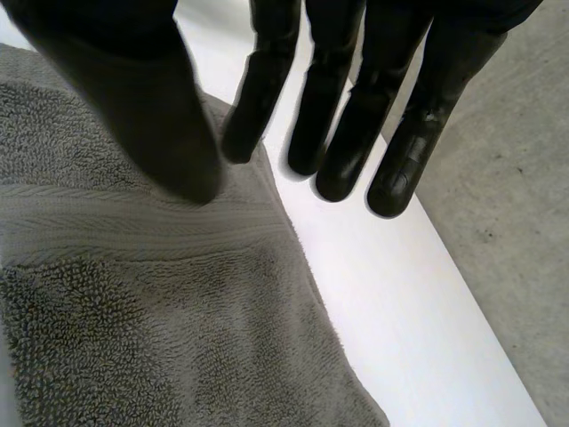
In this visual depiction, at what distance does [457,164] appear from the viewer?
63.0cm

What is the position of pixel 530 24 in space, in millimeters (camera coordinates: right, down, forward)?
(392, -293, 546)

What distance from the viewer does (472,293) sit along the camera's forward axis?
63.1 cm

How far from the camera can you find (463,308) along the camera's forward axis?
1.909ft

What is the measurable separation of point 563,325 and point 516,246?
5.41 inches

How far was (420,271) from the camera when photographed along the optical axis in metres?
0.535

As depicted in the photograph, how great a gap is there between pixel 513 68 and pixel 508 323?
0.428 meters

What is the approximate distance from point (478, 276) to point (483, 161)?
0.670 feet

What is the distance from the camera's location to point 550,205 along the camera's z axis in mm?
551

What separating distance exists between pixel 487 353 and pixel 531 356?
0.091m

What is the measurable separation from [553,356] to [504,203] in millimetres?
259

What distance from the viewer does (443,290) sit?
0.558 m

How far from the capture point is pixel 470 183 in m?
0.620

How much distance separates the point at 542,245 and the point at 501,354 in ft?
0.650

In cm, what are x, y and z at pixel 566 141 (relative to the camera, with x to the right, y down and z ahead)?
(43.7, -10.5, 53.1)

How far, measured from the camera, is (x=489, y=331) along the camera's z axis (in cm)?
60.5

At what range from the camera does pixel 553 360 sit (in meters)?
0.567

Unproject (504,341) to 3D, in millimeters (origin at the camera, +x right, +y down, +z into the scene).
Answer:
(391, 229, 607)
